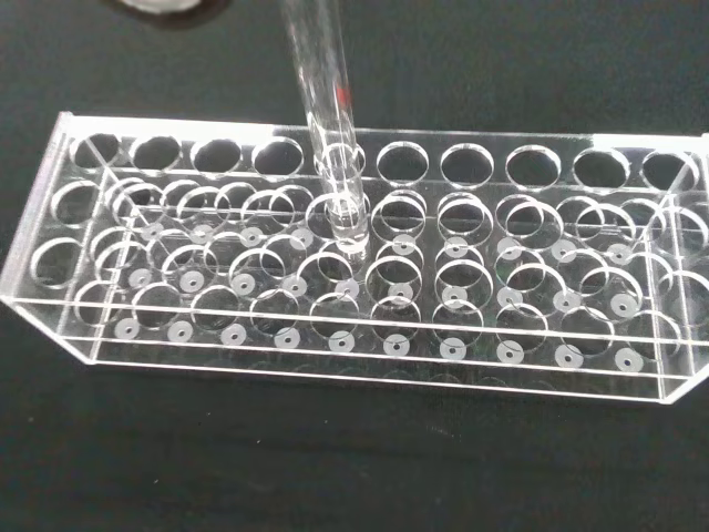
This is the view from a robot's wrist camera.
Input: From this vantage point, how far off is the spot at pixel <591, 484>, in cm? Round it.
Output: I'd say 26 centimeters.
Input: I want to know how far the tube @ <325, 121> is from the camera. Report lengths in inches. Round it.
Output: About 9 inches from the camera.
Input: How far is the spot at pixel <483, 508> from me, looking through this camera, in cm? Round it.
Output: About 26 centimeters.
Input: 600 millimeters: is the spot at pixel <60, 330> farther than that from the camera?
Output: Nope
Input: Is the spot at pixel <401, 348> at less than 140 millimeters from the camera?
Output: Nope
